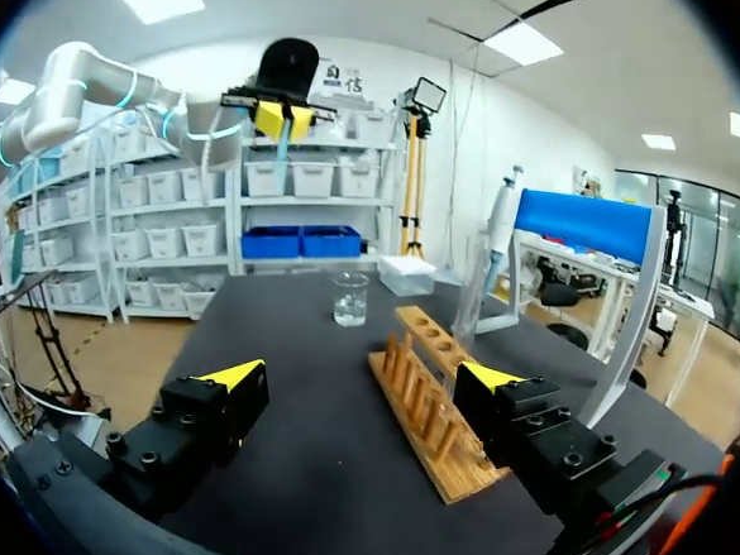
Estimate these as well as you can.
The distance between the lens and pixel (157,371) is 3.8 ft.
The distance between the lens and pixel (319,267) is 7.4 ft.
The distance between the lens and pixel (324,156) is 6.6 ft.
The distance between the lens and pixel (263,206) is 7.1 ft.
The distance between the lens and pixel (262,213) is 7.1 ft.
